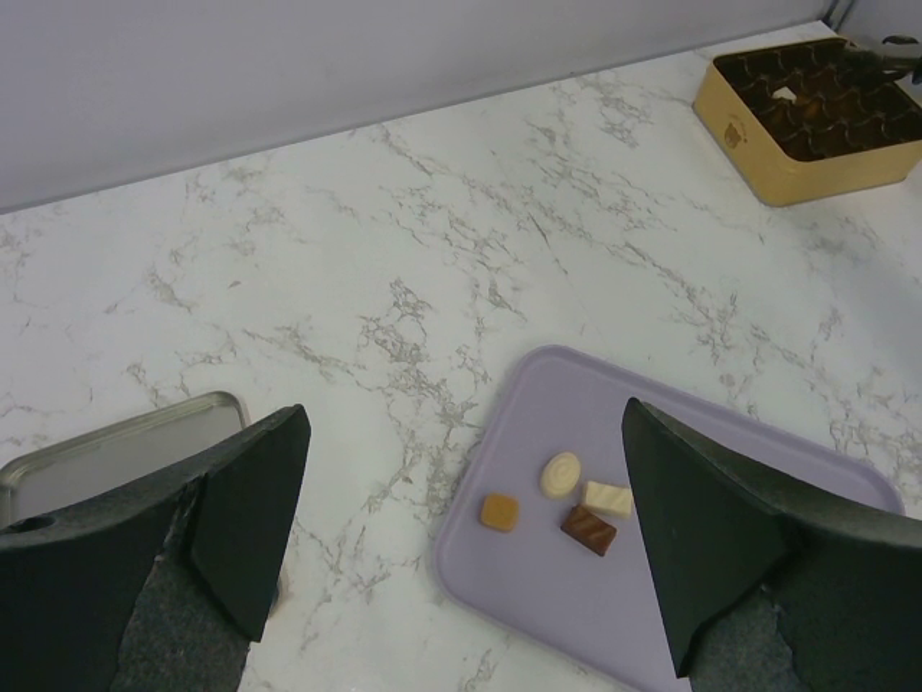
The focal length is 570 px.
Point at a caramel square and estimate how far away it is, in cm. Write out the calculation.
Position in the image: (500, 511)
Endpoints: (499, 493), (499, 531)
Span in the image = 531 - 493 = 38 px
Real span ≈ 2.6 cm
Distance = focal length * real span / span in the image = 570 * 2.6 / 38 = 39.0 cm
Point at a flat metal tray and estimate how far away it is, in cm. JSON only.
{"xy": [115, 446], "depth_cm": 44.4}
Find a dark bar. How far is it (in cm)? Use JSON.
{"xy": [588, 531], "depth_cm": 39.9}
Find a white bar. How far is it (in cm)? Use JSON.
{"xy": [608, 499], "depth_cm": 41.1}
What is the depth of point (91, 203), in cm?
57.4
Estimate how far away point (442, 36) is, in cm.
61.7
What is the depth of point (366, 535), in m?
0.412
